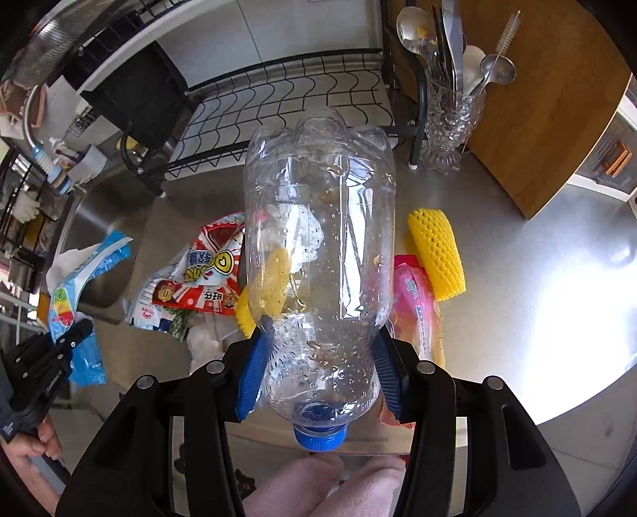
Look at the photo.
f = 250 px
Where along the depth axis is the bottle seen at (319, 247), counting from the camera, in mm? Close to 98 mm.
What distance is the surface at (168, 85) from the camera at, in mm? Depth: 313 mm.
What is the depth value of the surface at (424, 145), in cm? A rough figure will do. Roughly 26 cm from the viewpoint.
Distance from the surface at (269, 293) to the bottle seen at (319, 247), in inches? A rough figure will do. 1 in
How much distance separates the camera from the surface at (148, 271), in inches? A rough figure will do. I'd estimate 12 in.
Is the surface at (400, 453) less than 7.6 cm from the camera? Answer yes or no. no
